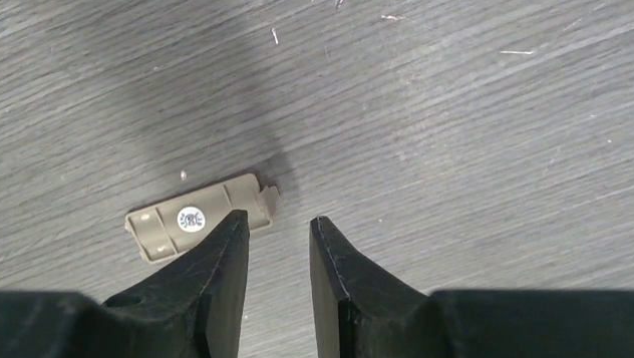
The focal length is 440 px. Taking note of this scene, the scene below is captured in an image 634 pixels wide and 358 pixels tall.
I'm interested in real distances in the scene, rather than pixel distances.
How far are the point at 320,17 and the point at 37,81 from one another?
103 mm

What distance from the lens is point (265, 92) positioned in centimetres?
15.7

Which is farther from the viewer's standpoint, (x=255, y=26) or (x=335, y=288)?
(x=255, y=26)

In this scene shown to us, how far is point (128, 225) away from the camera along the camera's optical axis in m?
0.172

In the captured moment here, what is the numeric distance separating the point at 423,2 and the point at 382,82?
0.098 ft

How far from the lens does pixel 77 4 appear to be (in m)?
0.139

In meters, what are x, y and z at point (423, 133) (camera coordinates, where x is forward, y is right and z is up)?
(0.169, 0.040, 0.017)

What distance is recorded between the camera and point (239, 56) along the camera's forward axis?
15.1 centimetres

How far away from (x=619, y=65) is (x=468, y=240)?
85 mm

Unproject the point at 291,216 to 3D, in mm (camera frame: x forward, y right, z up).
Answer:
(177, -11, -15)

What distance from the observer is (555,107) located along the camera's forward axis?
0.170 m

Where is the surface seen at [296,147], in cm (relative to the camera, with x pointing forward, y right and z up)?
(16.6, -0.8, 1.2)

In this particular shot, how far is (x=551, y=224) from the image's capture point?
0.190 metres

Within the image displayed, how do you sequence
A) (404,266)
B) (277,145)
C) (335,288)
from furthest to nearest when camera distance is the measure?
(404,266)
(277,145)
(335,288)

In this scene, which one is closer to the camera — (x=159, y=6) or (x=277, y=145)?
(x=159, y=6)

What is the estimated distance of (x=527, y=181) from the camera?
18.1 centimetres

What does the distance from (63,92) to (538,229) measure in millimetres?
197

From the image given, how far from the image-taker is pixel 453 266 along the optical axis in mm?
194

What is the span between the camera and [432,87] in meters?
0.162

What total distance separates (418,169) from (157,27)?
0.362ft

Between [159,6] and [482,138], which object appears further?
[482,138]

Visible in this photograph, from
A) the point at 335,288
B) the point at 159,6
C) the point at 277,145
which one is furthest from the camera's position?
the point at 277,145
